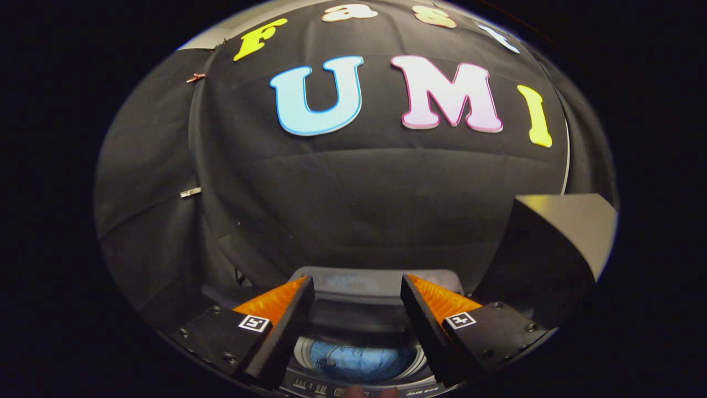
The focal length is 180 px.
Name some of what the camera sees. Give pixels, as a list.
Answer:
- washing machine (359, 381)
- blue clothes (353, 360)
- raised lid (359, 283)

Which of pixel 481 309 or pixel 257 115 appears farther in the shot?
pixel 257 115

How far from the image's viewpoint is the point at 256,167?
557mm

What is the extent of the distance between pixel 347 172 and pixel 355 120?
17.8 cm

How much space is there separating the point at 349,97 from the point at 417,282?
1.748 feet

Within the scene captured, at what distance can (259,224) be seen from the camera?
0.66 metres

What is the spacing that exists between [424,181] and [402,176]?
0.07 meters

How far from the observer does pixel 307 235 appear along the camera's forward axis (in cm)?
63.5

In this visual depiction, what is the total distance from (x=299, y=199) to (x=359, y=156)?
0.26 meters

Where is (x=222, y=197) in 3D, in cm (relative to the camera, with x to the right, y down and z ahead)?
(-60.6, -4.6, 63.6)

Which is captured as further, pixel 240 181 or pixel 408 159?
pixel 240 181

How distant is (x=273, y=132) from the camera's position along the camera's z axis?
499mm

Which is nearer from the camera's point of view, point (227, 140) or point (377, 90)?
point (377, 90)

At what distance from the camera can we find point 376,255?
62.6 cm

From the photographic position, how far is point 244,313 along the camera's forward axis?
0.238 feet

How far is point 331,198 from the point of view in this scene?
56.2 cm

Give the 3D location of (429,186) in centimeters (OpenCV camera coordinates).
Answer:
(21.1, -6.8, 50.5)

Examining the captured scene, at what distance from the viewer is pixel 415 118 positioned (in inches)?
17.15
